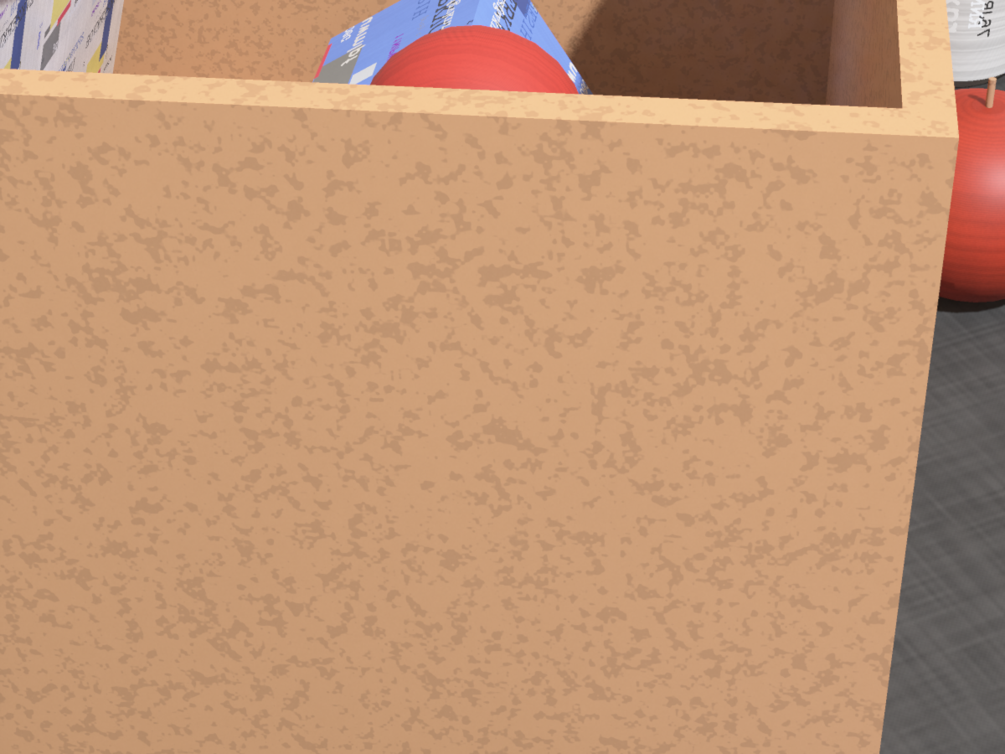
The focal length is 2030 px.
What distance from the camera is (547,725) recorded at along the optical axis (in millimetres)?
472

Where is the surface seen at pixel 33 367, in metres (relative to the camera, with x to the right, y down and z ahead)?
(-0.098, -0.002, 0.427)

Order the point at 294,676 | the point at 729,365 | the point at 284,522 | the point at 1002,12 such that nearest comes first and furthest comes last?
the point at 729,365, the point at 284,522, the point at 294,676, the point at 1002,12

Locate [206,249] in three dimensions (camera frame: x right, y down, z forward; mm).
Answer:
(-59, -25, 403)

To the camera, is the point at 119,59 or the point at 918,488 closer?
the point at 918,488

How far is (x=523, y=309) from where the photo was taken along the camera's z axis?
402mm

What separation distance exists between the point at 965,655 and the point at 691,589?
0.160 metres

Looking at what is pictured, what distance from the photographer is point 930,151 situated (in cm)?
36.9

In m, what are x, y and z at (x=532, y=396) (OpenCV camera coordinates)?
(0.006, 0.004, 0.414)

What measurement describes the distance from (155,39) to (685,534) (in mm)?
465

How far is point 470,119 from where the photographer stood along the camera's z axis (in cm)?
37.7

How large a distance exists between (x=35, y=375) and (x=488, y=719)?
0.132m

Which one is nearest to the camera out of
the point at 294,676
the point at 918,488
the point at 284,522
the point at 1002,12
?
the point at 284,522

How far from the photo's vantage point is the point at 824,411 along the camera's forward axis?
0.407m

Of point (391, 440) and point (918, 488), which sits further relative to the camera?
point (918, 488)

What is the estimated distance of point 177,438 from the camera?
434mm

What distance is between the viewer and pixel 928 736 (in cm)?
54.6

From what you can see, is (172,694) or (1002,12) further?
(1002,12)

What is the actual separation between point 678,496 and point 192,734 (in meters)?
0.143

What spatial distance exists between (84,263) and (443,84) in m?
0.147

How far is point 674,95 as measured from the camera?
2.656 feet

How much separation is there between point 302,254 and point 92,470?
7.9cm

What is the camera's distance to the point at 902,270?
385 mm
